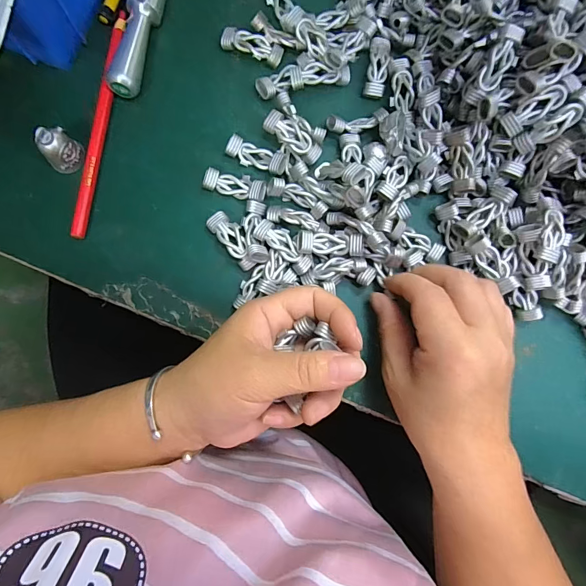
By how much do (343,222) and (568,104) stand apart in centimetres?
15.2

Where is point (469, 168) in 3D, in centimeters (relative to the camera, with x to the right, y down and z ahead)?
(12.4, -8.8, 26.5)

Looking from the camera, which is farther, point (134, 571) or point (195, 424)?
point (195, 424)

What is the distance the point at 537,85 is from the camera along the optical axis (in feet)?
0.76

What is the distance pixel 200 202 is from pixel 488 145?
0.673ft

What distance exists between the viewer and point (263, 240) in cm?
25.1

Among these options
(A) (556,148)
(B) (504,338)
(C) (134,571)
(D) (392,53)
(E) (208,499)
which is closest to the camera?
(C) (134,571)

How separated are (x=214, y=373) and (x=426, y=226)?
0.19m

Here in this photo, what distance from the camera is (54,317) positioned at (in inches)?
15.77

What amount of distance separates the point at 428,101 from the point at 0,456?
1.168 ft

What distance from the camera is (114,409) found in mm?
210

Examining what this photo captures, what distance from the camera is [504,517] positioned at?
0.725 ft

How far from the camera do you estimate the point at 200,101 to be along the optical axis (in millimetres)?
269

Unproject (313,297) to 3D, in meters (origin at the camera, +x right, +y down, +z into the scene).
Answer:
(0.011, 0.003, 0.212)

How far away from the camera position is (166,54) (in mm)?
268

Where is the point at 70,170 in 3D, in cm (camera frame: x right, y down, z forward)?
(-16.2, -8.9, 25.3)

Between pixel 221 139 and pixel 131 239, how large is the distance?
3.90 inches

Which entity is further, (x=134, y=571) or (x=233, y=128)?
(x=233, y=128)

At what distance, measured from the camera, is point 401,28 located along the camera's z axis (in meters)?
0.27

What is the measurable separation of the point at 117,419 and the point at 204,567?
90 mm

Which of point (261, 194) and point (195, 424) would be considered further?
point (261, 194)

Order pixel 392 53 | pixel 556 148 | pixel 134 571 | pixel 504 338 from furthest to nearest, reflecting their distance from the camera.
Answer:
pixel 392 53
pixel 556 148
pixel 504 338
pixel 134 571

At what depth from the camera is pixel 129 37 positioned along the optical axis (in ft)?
0.81
